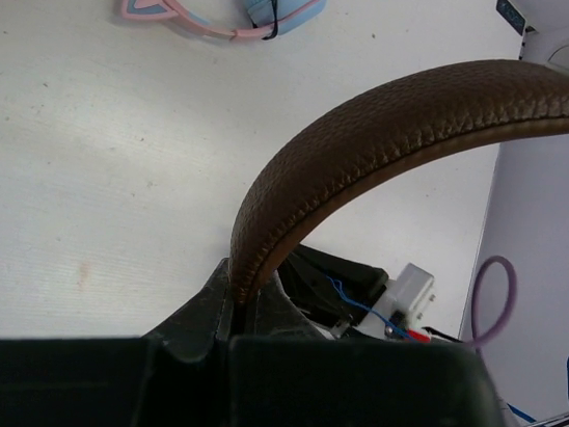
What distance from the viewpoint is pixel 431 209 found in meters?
0.70

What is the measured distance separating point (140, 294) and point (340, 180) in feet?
1.24

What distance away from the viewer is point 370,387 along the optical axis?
0.106 ft

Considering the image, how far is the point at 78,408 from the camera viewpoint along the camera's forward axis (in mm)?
30

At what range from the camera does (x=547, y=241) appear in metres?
0.77

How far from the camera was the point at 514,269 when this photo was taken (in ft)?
2.64

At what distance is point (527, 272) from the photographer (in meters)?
0.79

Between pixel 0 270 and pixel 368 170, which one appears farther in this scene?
pixel 0 270

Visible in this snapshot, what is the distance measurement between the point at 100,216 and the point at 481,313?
0.76 meters

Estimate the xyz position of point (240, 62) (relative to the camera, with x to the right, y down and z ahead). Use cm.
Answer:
(-4.9, -16.8, 45.6)

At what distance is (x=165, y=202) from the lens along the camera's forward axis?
0.42m

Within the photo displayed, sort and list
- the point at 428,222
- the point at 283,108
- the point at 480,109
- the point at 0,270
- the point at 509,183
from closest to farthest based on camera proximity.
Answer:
1. the point at 480,109
2. the point at 0,270
3. the point at 283,108
4. the point at 428,222
5. the point at 509,183

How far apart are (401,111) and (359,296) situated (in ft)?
1.03

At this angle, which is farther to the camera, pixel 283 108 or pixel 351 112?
pixel 283 108

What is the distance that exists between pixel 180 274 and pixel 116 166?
133 mm

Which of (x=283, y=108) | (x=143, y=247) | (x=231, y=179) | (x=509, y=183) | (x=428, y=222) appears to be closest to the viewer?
(x=143, y=247)

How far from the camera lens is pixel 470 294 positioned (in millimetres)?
827

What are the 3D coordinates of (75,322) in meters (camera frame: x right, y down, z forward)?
(-0.202, 0.105, 0.380)

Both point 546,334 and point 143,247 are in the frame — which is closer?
point 143,247

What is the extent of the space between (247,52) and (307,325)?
0.43 meters

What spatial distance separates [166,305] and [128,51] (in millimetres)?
261

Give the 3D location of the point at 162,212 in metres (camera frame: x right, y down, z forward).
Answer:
(-0.128, -0.001, 0.421)

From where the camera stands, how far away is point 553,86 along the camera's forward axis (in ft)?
0.27
